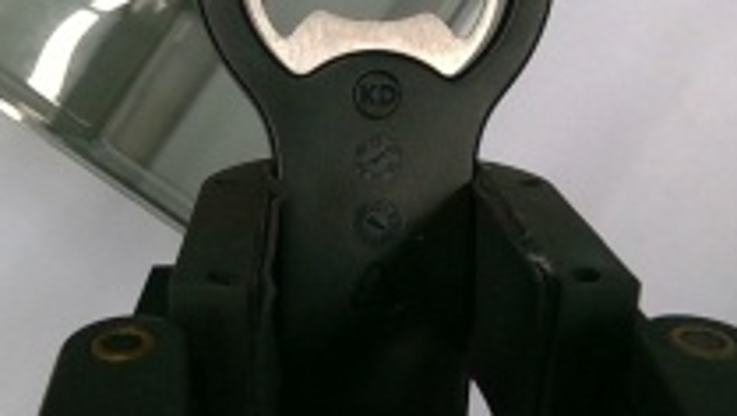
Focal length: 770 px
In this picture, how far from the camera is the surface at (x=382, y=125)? Close to 91 mm.
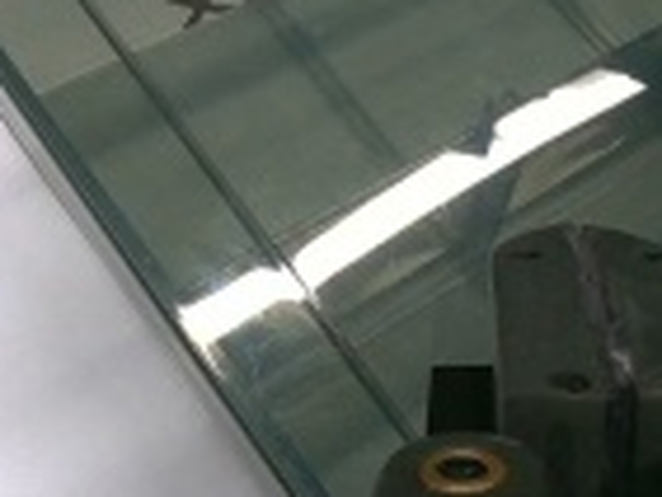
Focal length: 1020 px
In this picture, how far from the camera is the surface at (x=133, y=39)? Close to 182 mm.
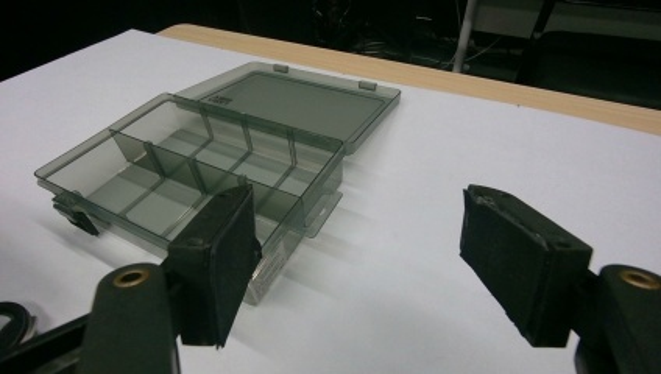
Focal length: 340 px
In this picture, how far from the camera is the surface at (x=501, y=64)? Close to 1674 mm.
